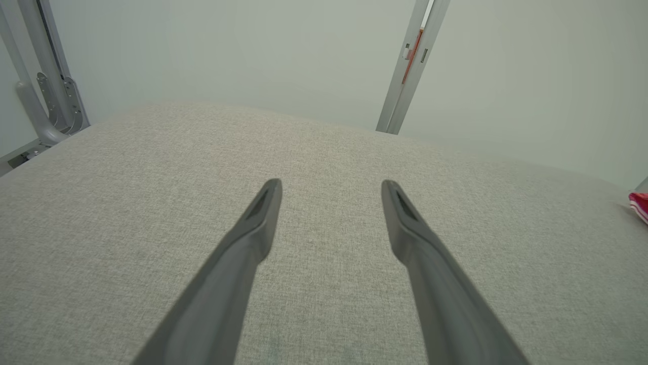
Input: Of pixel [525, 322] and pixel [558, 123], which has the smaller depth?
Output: pixel [525, 322]
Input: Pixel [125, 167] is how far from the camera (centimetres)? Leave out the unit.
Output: 26.3
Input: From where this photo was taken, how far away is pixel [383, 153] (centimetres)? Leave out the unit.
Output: 38.1
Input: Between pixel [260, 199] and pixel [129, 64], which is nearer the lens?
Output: pixel [260, 199]
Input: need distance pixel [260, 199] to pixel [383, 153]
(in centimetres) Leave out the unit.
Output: 31.5
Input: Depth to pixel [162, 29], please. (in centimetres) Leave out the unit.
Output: 64.8
